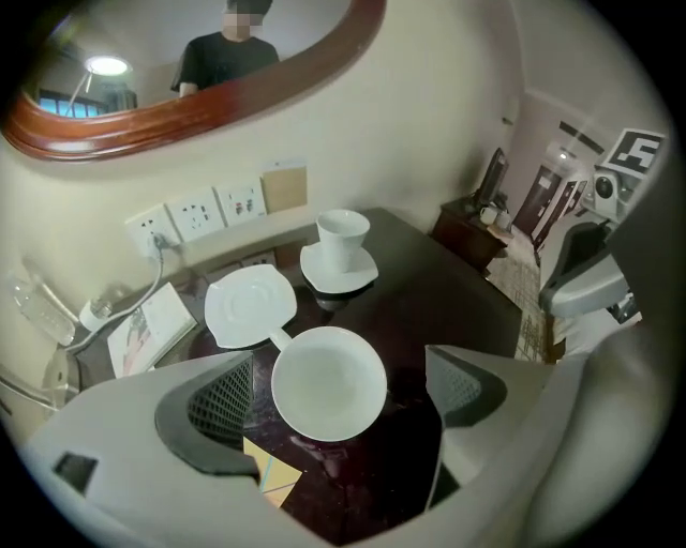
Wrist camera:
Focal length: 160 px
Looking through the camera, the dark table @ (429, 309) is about 10.6 in away.
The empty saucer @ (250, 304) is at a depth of 9.2 in.
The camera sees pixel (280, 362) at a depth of 4.4 in.
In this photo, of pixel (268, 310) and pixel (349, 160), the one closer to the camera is pixel (268, 310).
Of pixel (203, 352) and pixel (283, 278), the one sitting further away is pixel (283, 278).
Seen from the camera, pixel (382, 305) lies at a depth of 10.6 in.
